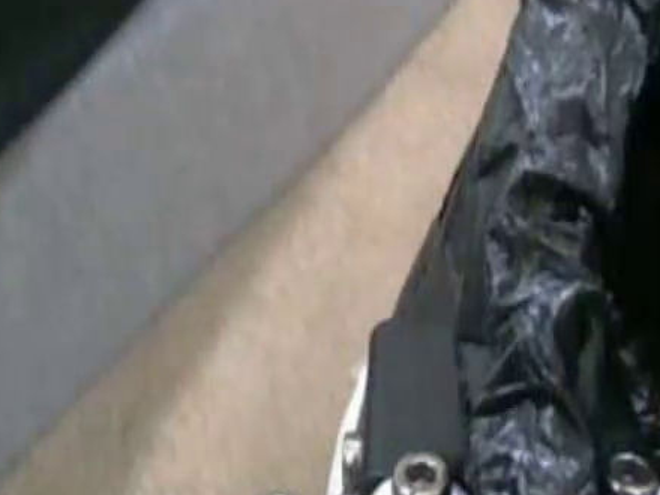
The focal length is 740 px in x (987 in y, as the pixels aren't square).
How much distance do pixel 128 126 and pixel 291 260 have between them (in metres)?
0.162

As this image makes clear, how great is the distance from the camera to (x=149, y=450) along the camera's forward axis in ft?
1.784

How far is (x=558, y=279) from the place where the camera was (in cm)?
10.8

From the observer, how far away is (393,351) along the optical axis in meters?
0.107

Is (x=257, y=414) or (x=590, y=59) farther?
(x=257, y=414)

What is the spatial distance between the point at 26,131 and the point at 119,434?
0.182 meters

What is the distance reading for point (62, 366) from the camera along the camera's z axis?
548 millimetres

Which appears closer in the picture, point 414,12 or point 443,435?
point 443,435

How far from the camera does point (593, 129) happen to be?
0.390ft

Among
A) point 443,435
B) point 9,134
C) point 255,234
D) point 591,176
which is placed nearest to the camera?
point 443,435

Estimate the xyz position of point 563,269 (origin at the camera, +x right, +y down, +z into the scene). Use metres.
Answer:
(0.036, 0.002, 0.109)

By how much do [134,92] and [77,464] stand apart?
8.04 inches

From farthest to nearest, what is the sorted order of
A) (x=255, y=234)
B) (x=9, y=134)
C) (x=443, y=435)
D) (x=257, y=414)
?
(x=255, y=234)
(x=257, y=414)
(x=9, y=134)
(x=443, y=435)

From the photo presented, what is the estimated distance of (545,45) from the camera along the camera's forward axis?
12.6 cm

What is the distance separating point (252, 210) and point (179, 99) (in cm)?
11.8

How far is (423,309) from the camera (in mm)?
119

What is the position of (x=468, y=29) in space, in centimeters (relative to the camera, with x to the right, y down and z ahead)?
(14.6, -16.9, 76.2)

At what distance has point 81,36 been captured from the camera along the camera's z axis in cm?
47.5

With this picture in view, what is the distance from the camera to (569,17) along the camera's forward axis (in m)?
0.127

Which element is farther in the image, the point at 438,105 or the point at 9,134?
the point at 438,105

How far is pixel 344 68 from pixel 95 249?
25.6 cm

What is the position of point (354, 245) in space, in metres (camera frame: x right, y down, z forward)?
(0.023, -0.001, 0.625)

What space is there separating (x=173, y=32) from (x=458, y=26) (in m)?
0.346
